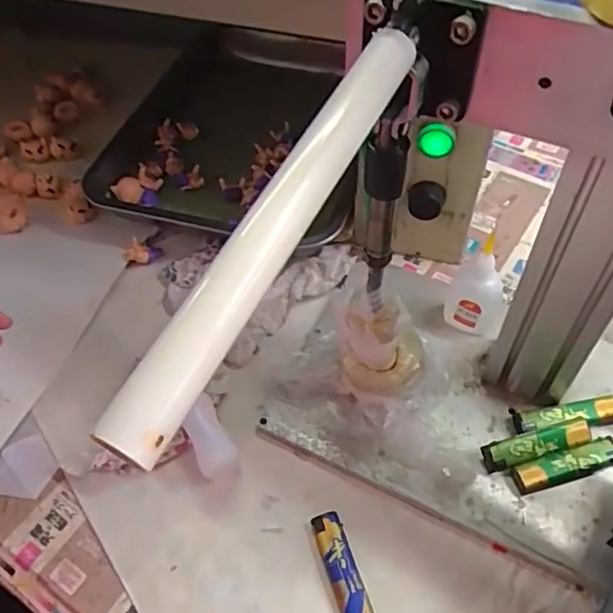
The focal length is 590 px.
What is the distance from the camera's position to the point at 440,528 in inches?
16.60

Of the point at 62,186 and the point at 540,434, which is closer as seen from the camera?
the point at 540,434

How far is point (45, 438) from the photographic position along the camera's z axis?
1.566 feet

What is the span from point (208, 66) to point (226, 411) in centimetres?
56.1

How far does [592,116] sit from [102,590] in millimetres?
416

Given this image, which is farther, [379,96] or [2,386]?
[2,386]

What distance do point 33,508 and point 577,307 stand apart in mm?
413

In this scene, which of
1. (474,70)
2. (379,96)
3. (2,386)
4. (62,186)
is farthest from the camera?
(62,186)

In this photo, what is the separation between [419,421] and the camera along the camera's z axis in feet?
1.50

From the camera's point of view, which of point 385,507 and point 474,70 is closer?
point 474,70

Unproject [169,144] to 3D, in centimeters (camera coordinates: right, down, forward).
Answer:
(-15.2, -18.0, 65.7)

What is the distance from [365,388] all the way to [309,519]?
0.338 ft

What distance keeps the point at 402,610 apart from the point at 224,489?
0.15 meters

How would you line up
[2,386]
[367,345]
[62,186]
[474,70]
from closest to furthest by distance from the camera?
1. [474,70]
2. [367,345]
3. [2,386]
4. [62,186]

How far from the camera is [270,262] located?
7.67 inches

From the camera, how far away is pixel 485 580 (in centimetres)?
40.3

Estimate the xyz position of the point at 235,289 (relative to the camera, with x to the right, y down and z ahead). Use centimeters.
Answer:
(-2.2, -0.5, 18.1)

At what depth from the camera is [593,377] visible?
0.48 m

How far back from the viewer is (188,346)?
0.572 feet

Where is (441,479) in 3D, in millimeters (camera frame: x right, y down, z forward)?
(99, 127, 436)

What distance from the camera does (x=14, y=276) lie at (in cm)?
57.3

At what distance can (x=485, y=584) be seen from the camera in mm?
402

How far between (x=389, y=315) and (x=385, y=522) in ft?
0.50
